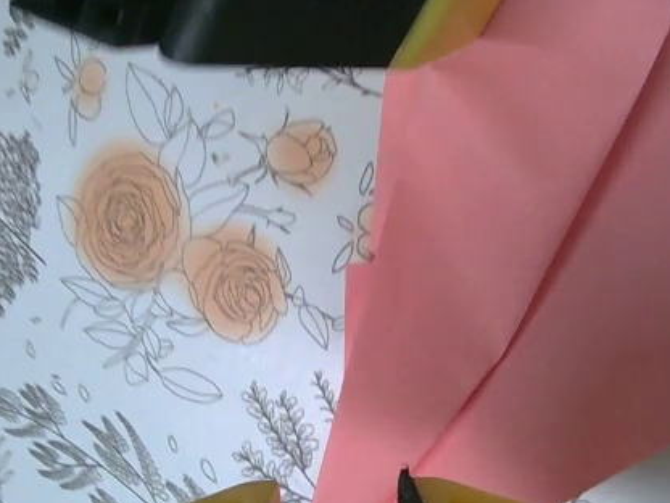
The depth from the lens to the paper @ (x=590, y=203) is 5 inches.
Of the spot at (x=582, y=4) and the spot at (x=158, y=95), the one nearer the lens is the spot at (x=582, y=4).
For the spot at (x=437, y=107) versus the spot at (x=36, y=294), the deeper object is the spot at (x=36, y=294).
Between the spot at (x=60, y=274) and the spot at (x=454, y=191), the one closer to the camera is the spot at (x=454, y=191).
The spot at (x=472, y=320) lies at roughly 5 inches from the camera.
